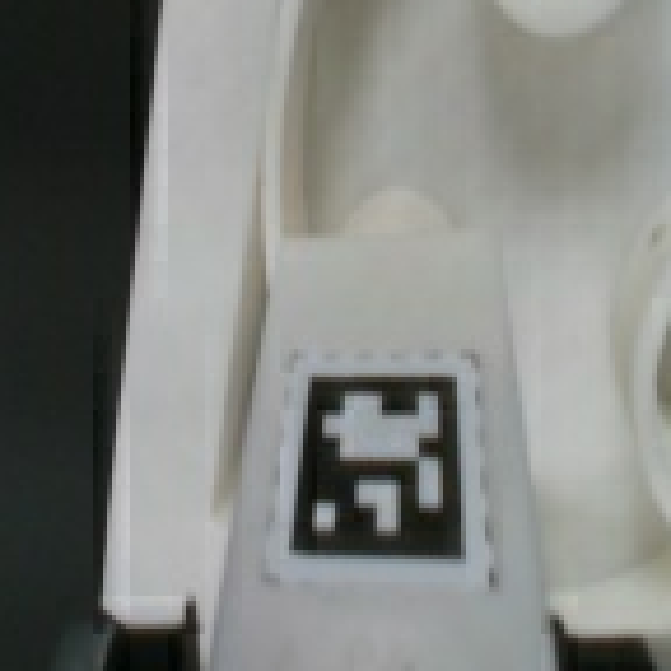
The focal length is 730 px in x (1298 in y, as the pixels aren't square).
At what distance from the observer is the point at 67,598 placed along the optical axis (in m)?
0.188

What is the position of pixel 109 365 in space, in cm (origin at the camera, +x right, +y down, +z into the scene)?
(-5.4, 0.4, 17.6)

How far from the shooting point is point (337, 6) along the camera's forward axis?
14.5 cm

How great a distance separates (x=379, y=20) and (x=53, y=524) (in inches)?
4.27

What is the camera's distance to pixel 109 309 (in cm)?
17.3

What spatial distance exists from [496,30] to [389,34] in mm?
21

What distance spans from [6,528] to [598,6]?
0.154m

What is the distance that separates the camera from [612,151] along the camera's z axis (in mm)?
142

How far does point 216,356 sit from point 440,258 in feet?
0.182

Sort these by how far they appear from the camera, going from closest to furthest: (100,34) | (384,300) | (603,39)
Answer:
1. (384,300)
2. (603,39)
3. (100,34)

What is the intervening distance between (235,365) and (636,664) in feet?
0.266

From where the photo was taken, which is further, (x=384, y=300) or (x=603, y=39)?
(x=603, y=39)

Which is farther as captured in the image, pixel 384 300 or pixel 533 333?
pixel 533 333

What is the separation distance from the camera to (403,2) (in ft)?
0.471

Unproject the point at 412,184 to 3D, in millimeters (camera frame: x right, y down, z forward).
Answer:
(16, -17, 149)

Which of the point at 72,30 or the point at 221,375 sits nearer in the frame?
the point at 221,375

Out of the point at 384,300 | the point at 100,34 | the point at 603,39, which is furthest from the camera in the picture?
the point at 100,34

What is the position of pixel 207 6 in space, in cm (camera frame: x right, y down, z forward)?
(-2.3, -3.3, 12.9)

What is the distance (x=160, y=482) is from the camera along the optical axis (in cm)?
14.6

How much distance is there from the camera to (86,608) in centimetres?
18.7

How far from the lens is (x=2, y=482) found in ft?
0.608

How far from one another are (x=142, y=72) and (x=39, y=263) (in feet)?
0.123

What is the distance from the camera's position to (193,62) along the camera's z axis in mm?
131
